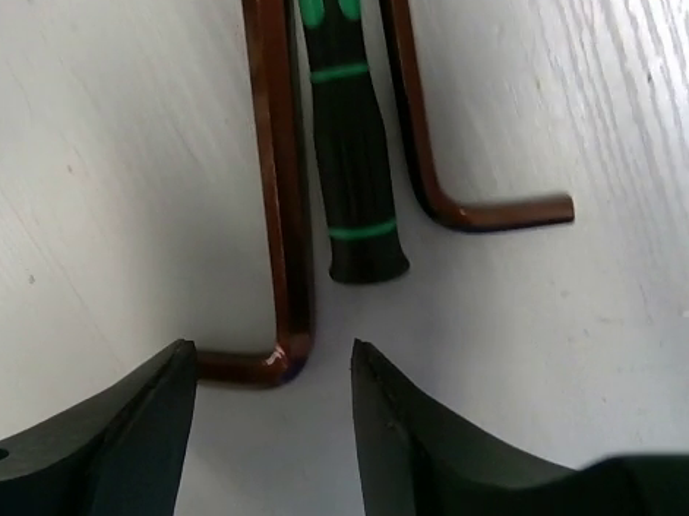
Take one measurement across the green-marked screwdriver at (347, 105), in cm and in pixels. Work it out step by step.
Physical size ≈ 1.4 cm
Endpoints: (313, 109), (376, 102)
Size in pixels = √((376 − 313)² + (109 − 102)²) = 63 px
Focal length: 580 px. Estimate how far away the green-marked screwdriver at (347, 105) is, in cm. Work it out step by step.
Distance from the camera = focal length × physical size / size in pixels = 580 × 1.4 / 63 = 12.9 cm
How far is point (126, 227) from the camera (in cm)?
16.9
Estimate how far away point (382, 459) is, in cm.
9.8
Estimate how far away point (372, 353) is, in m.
0.13
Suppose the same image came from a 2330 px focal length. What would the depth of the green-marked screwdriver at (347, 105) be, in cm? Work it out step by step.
Distance from the camera = focal length × physical size / size in pixels = 2330 × 1.4 / 63 = 51.8 cm
